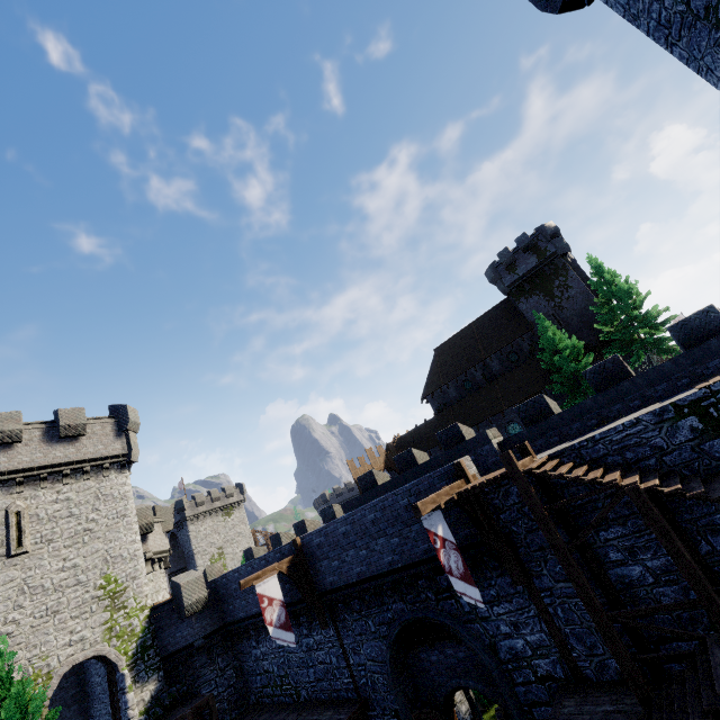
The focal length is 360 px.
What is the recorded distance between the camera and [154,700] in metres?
18.9

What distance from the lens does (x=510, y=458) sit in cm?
1026

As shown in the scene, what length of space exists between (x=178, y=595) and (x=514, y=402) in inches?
1217

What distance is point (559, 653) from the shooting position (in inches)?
429

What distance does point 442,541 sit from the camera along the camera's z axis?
10.3 m

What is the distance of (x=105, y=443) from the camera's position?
23422mm

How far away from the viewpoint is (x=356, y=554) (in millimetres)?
15484

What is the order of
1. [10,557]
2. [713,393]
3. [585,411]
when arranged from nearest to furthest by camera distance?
[713,393] < [585,411] < [10,557]

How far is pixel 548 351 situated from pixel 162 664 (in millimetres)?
34041

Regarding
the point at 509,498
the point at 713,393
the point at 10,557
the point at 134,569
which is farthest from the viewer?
the point at 134,569

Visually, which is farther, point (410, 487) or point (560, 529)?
point (410, 487)

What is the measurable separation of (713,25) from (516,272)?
3392 centimetres

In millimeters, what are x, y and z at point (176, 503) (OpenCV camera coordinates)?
(-27798, 21677, 54406)

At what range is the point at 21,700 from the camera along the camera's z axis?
11234 millimetres

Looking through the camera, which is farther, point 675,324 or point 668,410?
point 675,324

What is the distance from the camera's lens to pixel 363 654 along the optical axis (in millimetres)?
15656

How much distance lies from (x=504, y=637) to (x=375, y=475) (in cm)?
961

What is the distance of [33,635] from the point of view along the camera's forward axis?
682 inches

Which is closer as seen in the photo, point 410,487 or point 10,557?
point 410,487

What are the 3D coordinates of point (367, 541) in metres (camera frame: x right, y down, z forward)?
(0.31, 7.63, 15.12)

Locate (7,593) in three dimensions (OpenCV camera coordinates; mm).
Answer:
(-17129, 11338, 17484)

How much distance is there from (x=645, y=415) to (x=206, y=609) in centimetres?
2452

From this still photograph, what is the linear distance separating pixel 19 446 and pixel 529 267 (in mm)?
43197
